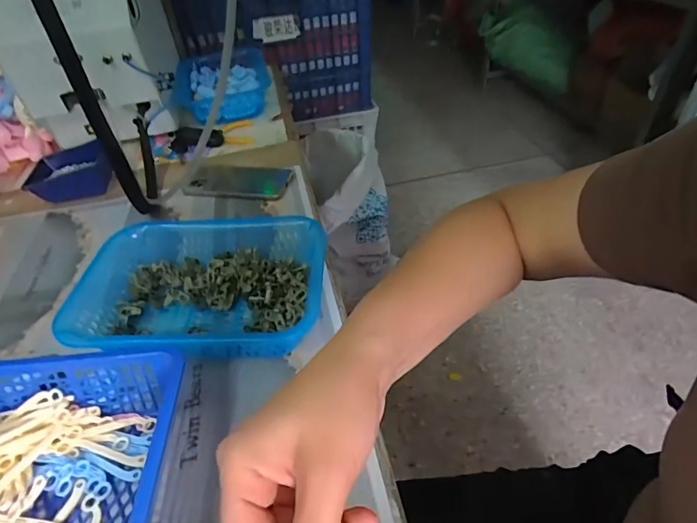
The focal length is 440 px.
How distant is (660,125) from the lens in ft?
4.577

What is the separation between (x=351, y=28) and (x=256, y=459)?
1.250 m

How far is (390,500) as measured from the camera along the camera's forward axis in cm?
33.8

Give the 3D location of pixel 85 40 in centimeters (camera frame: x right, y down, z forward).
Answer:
(-39.6, -33.4, 66.0)

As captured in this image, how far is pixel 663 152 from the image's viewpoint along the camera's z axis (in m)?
0.240

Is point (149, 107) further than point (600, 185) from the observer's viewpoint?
Yes

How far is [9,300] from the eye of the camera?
1.727ft

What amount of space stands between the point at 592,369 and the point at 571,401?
123mm

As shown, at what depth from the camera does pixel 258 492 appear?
0.201 m

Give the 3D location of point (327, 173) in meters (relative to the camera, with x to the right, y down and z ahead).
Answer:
(-0.060, -0.246, 1.217)

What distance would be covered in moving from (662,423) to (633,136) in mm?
909

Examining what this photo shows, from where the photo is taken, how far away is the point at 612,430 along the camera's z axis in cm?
104.8

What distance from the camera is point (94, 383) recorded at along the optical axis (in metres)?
0.398

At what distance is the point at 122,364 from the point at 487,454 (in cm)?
92.2

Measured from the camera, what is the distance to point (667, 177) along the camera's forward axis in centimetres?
23.1

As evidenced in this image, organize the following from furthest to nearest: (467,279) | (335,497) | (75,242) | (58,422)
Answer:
(75,242), (58,422), (467,279), (335,497)

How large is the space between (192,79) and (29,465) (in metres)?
0.810

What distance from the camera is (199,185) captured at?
0.680 m

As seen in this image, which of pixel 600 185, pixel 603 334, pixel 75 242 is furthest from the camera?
pixel 603 334

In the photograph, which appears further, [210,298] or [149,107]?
[149,107]

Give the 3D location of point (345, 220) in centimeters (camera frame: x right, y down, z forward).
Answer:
(-0.8, -10.0, 106.4)

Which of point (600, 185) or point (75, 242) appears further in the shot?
point (75, 242)

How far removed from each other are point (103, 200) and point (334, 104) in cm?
90.4
